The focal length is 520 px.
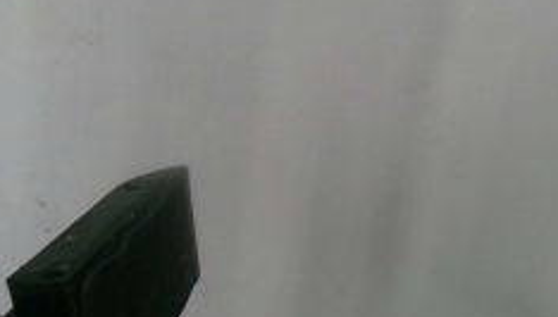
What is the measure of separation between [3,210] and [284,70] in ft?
0.403

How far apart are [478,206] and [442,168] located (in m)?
0.021

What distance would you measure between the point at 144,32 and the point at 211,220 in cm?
7.4

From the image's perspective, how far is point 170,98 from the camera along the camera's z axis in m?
0.196

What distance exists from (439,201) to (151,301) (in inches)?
5.34

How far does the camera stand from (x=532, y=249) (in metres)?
0.192

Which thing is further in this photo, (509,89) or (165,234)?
(509,89)

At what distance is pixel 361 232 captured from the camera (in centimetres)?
19.9

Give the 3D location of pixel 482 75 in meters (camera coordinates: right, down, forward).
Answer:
(0.074, -0.030, 0.179)

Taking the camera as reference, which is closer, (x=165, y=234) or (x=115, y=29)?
(x=165, y=234)

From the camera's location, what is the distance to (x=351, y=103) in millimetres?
188

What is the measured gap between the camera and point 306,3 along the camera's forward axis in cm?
18.1

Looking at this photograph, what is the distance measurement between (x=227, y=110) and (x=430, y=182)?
0.080 meters

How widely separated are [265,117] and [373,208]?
0.175 feet

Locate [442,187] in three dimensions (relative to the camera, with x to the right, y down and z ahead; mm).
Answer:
(62, 11, 190)

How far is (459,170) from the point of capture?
0.188 metres

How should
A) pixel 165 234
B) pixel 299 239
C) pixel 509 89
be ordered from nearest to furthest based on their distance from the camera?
1. pixel 165 234
2. pixel 509 89
3. pixel 299 239

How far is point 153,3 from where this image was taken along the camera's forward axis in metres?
0.188

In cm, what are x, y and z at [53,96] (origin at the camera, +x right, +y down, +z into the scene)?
(-8.1, -2.3, 20.1)

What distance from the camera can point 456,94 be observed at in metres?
0.182

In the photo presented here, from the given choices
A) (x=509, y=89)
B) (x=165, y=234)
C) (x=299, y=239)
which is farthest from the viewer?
(x=299, y=239)

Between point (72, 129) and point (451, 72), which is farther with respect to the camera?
point (72, 129)

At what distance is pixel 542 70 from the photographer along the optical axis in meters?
0.176
